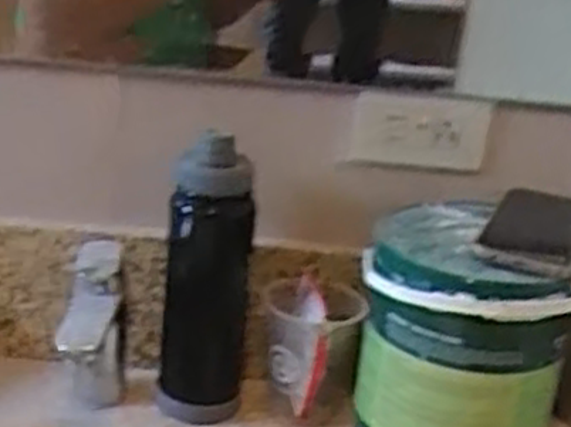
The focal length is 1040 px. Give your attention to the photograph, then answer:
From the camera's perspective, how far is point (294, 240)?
1.005m

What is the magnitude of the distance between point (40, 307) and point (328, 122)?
13.47 inches

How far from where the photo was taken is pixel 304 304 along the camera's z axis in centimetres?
95.1

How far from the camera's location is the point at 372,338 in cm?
87.8

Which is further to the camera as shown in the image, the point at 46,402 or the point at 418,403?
the point at 46,402

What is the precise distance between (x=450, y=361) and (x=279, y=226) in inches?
9.53

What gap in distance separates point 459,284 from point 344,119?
225mm

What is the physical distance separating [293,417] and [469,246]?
0.253 m

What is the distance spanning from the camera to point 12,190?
3.709 feet

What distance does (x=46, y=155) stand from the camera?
1073 mm

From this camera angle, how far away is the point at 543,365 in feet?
2.744

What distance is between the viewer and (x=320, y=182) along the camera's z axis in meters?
0.988

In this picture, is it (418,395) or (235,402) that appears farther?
(235,402)

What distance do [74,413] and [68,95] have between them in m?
0.306

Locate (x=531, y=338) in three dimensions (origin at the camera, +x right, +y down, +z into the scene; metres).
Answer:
(0.192, 0.098, 0.823)

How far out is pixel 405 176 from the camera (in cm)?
99.1

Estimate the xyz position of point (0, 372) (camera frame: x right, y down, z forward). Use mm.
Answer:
(-288, 161, 1023)

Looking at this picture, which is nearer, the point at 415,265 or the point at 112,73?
the point at 415,265

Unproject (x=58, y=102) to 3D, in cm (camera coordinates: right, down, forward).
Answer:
(-22.2, -10.8, 100.8)

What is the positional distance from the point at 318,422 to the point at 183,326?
0.161 metres

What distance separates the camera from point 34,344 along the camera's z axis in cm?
103.7
